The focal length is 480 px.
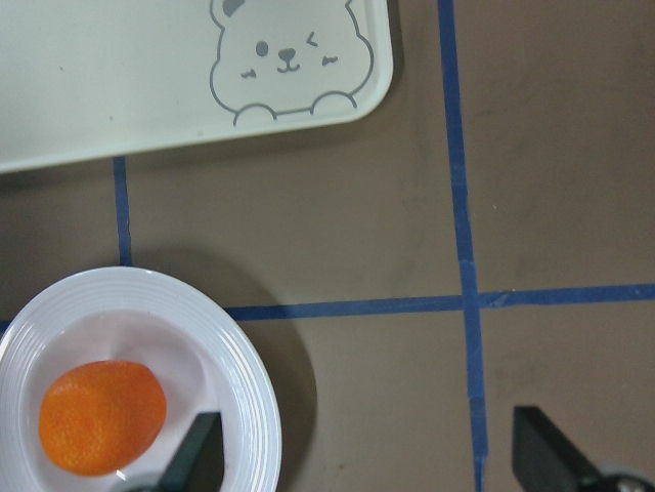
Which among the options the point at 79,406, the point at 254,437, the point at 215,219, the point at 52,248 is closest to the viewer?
the point at 79,406

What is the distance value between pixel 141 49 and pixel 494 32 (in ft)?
0.808

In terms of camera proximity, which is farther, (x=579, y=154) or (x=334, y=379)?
(x=334, y=379)

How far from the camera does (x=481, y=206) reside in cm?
30.8

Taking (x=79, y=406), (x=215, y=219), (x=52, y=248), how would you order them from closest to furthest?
(x=79, y=406) < (x=215, y=219) < (x=52, y=248)

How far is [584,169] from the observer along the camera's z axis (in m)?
0.296

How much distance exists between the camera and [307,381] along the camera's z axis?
1.090ft

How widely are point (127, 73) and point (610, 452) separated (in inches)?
16.39

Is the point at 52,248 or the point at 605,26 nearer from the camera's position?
the point at 605,26

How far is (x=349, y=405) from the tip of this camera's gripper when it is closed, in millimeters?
175

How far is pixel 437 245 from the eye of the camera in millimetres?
314

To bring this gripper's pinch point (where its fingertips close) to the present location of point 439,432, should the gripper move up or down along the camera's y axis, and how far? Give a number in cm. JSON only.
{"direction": "down", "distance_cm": 6.6}

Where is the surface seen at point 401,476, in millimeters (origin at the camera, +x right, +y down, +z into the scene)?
(49, 155, 321)

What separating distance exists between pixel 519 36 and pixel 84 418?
0.359 meters

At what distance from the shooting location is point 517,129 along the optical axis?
0.993 ft

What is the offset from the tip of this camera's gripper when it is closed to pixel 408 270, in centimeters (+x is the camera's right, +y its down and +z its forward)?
(4.1, -4.2, 15.7)

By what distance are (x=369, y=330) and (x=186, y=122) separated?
19.6cm

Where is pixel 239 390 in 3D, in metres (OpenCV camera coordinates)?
(-0.059, 0.095, 0.314)

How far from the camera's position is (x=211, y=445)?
5.16 inches

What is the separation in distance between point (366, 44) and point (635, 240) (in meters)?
0.210

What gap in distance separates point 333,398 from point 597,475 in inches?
9.13

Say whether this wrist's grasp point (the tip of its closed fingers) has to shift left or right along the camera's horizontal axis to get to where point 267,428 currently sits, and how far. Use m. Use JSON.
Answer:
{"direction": "left", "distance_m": 0.052}

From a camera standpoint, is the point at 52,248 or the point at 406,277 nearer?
the point at 406,277

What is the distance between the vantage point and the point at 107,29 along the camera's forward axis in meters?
0.351

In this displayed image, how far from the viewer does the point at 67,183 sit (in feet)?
1.191

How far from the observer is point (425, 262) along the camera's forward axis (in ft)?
1.035

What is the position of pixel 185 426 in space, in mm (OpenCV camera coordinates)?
(-105, 132, 348)
